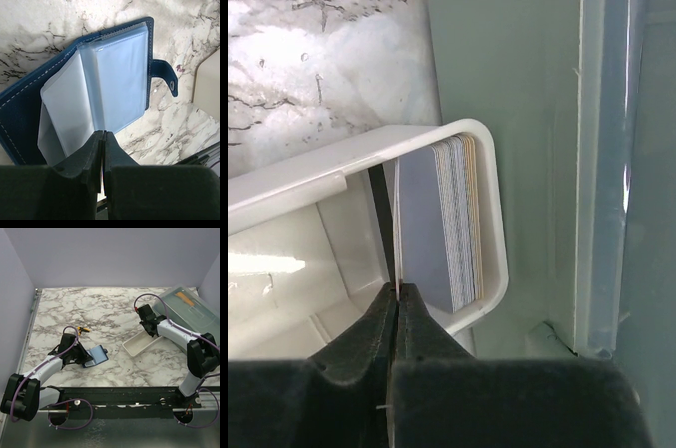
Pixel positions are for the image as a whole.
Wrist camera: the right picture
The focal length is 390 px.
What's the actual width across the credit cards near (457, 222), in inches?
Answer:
Something like 1.4 inches.
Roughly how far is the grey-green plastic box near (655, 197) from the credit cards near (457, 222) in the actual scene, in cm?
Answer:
They're about 7.8 centimeters apart.
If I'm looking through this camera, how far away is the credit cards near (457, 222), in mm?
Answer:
Close to 178 millimeters.
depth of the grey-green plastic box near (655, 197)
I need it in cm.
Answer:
Roughly 13.3 centimeters from the viewpoint.
